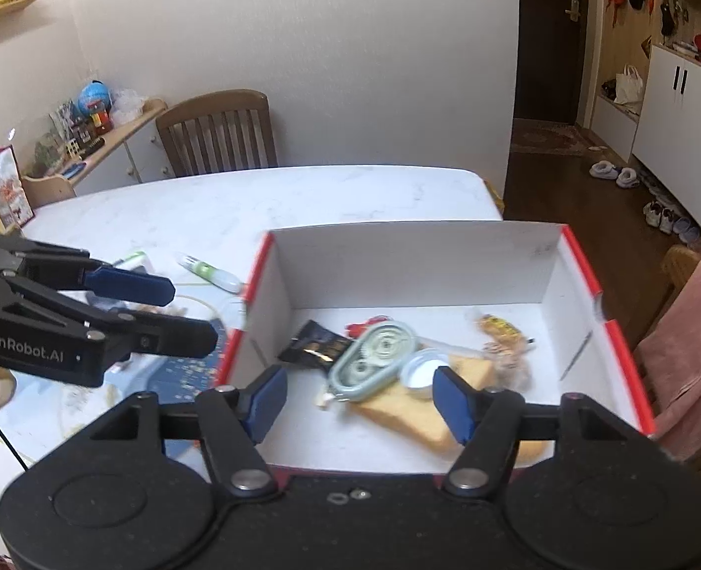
<question>depth of the point at (534, 212) relative to the bagged bread slice at (409, 414), how much more</question>
<answer>1.484 m</answer>
<question>What's the z-distance of the point at (181, 205) from the camera?</question>
<answer>0.615 m</answer>
<question>Depth estimate for the point at (127, 215), please.</question>
<answer>0.626 m</answer>
<question>What depth does the camera see the point at (544, 188) at?</question>
<answer>1.908 m</answer>
<question>How do the point at (148, 188) and the point at (513, 325) compare, which is closer to the camera?</question>
<answer>the point at (513, 325)</answer>
<question>Report the depth value at the point at (155, 140).</question>
<answer>1.156 m</answer>
